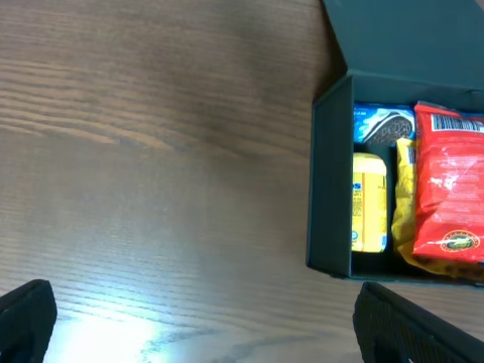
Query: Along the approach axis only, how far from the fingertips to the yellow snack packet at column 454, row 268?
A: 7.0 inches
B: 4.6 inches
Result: A: 7.0 inches
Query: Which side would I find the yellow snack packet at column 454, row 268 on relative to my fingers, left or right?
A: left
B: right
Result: B: right
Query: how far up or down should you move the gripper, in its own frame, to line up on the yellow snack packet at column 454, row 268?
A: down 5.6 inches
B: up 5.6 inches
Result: A: down 5.6 inches
